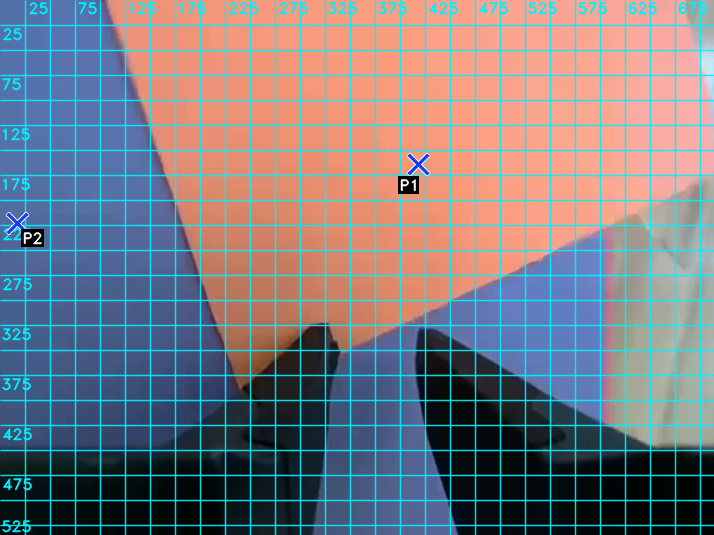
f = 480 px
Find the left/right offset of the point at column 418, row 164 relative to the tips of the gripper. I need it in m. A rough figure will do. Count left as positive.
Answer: -0.01
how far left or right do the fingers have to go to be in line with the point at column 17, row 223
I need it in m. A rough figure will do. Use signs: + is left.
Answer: 0.07
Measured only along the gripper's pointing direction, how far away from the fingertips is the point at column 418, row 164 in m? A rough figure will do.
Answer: 0.02
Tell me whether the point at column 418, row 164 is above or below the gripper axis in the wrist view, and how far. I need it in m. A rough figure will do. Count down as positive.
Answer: -0.04
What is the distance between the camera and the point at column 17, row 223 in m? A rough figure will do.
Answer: 0.09
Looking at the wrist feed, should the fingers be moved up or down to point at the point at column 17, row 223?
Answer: up
